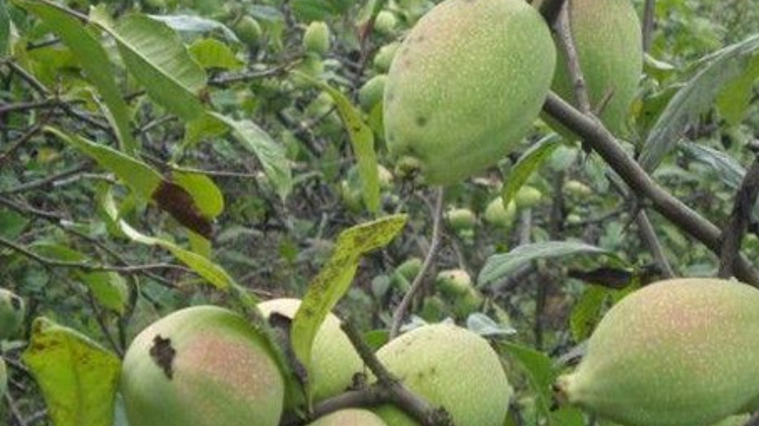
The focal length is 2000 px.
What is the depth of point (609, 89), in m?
1.066
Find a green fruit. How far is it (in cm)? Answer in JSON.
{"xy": [679, 356], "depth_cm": 85.7}
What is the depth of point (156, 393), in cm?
83.9
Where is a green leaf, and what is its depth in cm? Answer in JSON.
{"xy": [339, 279], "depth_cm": 85.3}
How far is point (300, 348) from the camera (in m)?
0.861
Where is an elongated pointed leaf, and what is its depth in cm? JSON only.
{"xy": [74, 391], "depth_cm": 86.7}
